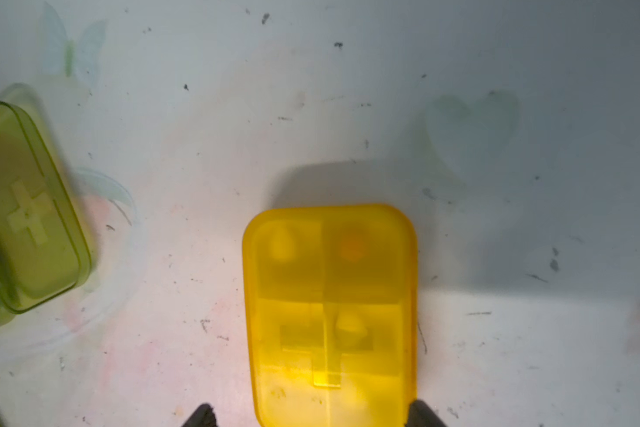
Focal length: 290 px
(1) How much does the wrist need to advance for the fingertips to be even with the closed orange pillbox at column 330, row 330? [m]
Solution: 0.026
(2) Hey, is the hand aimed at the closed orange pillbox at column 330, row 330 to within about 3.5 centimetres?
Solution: Yes
